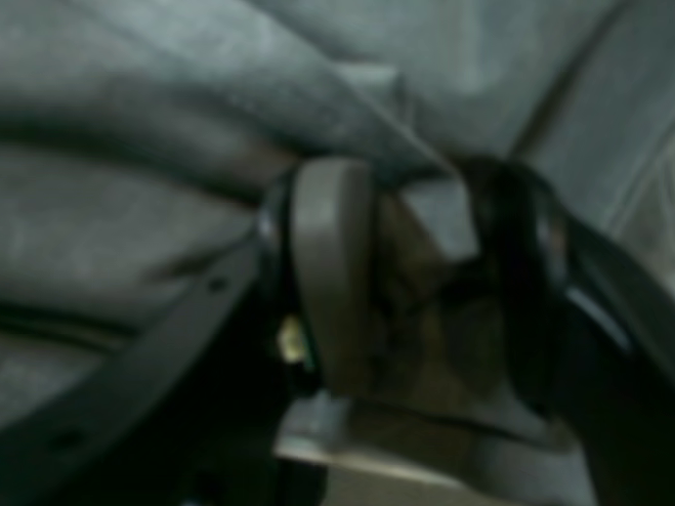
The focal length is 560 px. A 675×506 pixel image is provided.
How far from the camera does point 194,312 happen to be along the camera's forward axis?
8.0 centimetres

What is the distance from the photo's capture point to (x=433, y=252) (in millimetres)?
95

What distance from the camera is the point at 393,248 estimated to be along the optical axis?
0.315 feet

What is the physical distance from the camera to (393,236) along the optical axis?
0.316 ft
